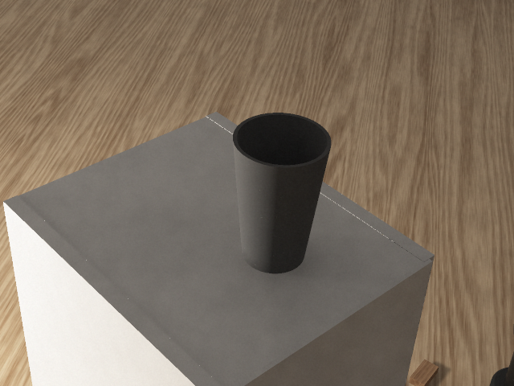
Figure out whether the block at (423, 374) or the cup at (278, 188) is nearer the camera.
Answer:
the cup
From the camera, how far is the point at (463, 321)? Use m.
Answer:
~1.47 metres
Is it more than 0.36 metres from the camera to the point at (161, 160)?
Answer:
yep
